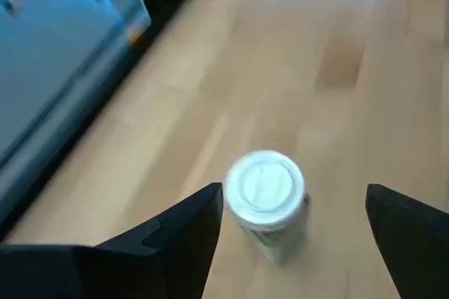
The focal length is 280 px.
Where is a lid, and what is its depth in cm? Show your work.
Pixel: (263, 182)
Edges: (264, 150), (264, 230)
Apparent size = 230 - 150 = 80 px
Real size ≈ 4.6 cm
Depth = focal length * real size / apparent size = 280 * 4.6 / 80 = 16.1 cm
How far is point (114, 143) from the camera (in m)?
0.319
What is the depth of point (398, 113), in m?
0.301
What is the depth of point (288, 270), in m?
0.232
